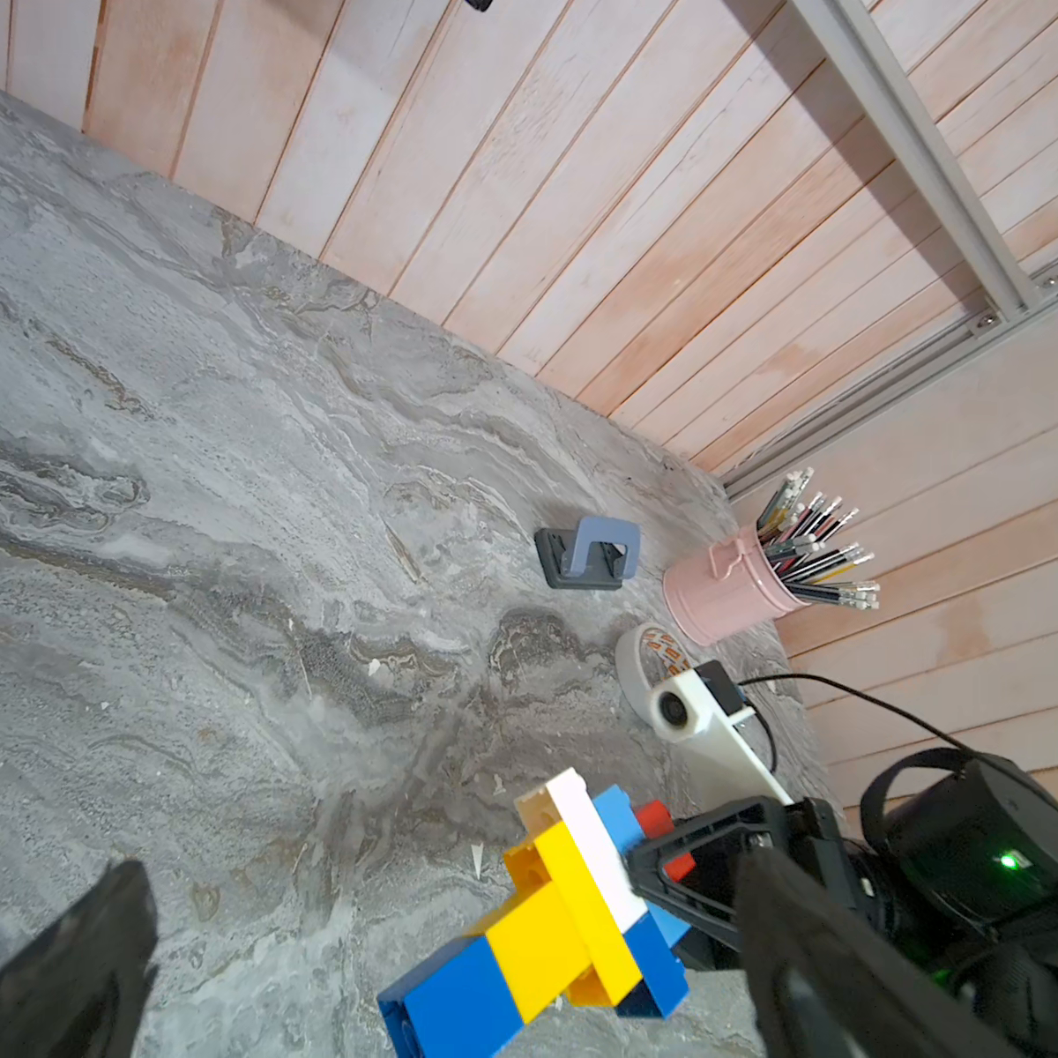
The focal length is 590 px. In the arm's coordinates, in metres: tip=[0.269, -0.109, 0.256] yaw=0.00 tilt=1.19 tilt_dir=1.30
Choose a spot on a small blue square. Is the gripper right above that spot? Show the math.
Small blue square: at (612, 802)
Where the gripper would land: (132, 957)
Error right in the picture ≈ 0.156 m
Error up in the picture ≈ 0.053 m
Picture right, in the arm's axes = (cos(yaw), sin(yaw)) = (cos(0.00), sin(0.00)) = (1.000, 0.000)
Picture up, in the arm's axes = (-sin(yaw), cos(yaw)) = (0.000, 1.000)
Move = error right * picture right + error up * picture up = 0.156 * (1.000, 0.000) + 0.053 * (0.000, 1.000) = (0.156, 0.053) m
Goal = tip + move = (0.269, -0.109) + (0.156, 0.053) = (0.425, -0.056) m
Length of the move = sqrt(0.156^2 + 0.053^2) = 0.165 m
Lined up (within 0.02 m)? 0.165 >= 0.02, so no
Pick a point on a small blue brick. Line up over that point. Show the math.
Small blue brick: at (447, 1008)
Where the gripper would land: (132, 957)
Error right in the picture ≈ 0.081 m
Error up in the picture ≈ -0.016 m
Picture right, in the arm's axes = (cos(yaw), sin(yaw)) = (cos(0.00), sin(0.00)) = (1.000, 0.000)
Picture up, in the arm's axes = (-sin(yaw), cos(yaw)) = (0.000, 1.000)
Move = error right * picture right + error up * picture up = 0.081 * (1.000, 0.000) + (-0.016) * (0.000, 1.000) = (0.081, -0.016) m
Goal = tip + move = (0.269, -0.109) + (0.081, -0.016) = (0.350, -0.125) m
Length of the move = sqrt(0.081^2 + (-0.016)^2) = 0.083 m
Lined up before the move (within 0.02 m)? 0.083 >= 0.02, so no
